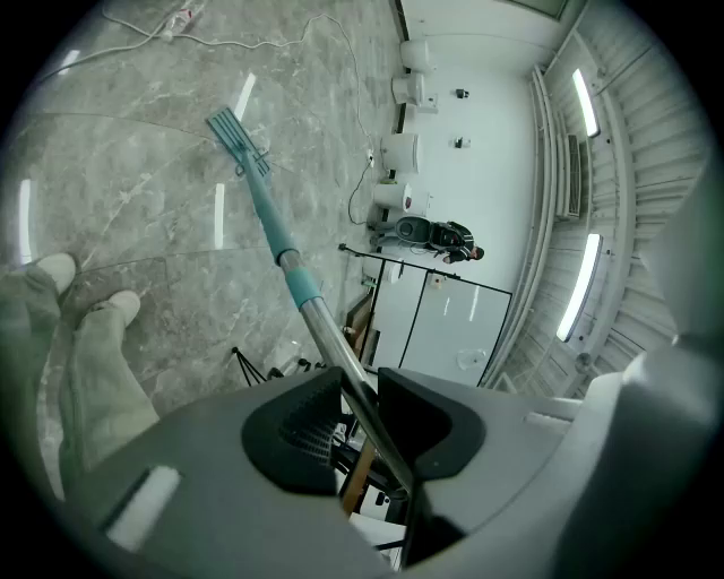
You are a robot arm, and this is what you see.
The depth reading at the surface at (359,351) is 2.40 metres.
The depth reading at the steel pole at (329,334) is 0.11 metres.
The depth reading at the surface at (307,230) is 1.03 metres.
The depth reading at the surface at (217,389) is 0.62 metres.
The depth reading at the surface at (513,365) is 2.31 metres.
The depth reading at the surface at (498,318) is 1.44 metres.
